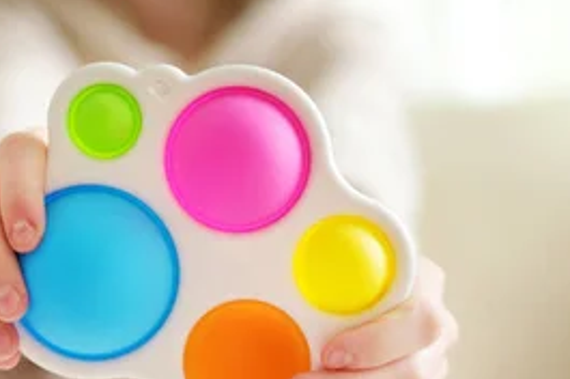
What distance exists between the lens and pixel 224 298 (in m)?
0.50

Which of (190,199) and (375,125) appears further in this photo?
(375,125)

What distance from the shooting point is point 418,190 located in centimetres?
117

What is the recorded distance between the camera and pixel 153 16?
3.44ft

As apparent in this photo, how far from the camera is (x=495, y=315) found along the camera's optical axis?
1.11 m

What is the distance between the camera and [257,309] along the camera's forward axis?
1.62 feet

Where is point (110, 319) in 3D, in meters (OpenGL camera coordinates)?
(-0.07, -0.05, -0.49)

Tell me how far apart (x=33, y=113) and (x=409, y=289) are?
1.44ft

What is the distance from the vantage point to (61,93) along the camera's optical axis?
49 cm

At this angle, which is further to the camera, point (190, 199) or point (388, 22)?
point (388, 22)

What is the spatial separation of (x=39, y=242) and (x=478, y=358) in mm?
672

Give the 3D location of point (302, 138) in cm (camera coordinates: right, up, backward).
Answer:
(1, 2, -48)

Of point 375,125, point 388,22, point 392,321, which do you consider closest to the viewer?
point 392,321

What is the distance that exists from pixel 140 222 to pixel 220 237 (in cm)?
3

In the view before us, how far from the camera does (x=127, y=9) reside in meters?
1.05

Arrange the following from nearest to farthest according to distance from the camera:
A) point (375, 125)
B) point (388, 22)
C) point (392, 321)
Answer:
point (392, 321) < point (375, 125) < point (388, 22)

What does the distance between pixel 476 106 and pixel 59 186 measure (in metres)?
0.78

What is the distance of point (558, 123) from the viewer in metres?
1.19

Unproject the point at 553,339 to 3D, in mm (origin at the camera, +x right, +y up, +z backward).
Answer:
(225, -126, -1102)

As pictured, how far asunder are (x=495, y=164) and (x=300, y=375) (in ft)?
2.36

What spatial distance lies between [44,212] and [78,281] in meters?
0.03

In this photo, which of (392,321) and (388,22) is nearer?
(392,321)

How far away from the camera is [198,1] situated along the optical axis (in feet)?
3.51
